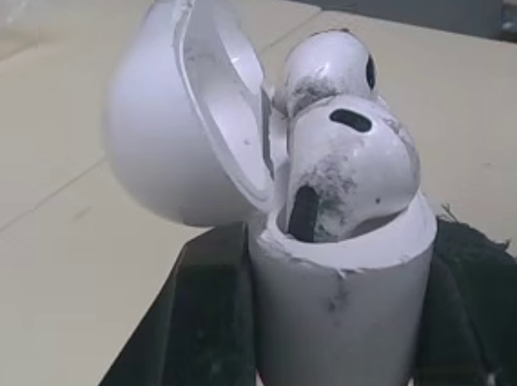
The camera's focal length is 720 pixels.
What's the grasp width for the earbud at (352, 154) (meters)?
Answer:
0.014 m
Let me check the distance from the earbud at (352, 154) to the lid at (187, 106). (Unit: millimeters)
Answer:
18 mm
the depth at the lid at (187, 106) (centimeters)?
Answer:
7.6 cm
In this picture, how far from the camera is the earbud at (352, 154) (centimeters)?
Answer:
7.3 cm
